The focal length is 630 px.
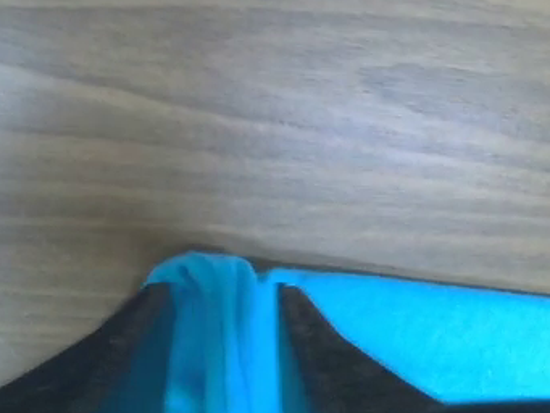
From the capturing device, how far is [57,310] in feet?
0.554

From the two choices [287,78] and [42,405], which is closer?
[42,405]

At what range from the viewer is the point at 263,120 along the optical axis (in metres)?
0.175

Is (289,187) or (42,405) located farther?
(289,187)

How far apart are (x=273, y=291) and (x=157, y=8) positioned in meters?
0.082

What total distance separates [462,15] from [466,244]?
70 millimetres

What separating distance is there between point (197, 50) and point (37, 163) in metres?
0.051

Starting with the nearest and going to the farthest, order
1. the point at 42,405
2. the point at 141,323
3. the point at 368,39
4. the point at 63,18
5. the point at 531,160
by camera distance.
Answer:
the point at 42,405 → the point at 141,323 → the point at 63,18 → the point at 368,39 → the point at 531,160

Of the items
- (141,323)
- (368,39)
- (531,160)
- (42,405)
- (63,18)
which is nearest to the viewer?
(42,405)

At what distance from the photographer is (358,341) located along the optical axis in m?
0.196

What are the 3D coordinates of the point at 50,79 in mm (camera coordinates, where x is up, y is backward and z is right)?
(32, -156, -56)

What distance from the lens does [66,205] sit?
164 mm

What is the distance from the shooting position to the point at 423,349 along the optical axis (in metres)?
0.203

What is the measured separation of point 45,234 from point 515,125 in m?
0.143

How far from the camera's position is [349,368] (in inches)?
3.60

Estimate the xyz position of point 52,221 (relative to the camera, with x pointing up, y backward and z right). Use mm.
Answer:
(-4, -164, -59)

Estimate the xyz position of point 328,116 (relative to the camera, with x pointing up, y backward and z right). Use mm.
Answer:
(25, -180, 15)

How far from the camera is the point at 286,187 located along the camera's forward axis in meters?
0.181

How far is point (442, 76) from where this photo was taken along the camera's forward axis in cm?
18.8

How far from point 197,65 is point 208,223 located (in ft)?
0.141

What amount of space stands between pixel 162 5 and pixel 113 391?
108 mm

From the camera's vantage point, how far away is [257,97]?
6.80 inches

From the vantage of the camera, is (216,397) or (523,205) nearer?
(216,397)
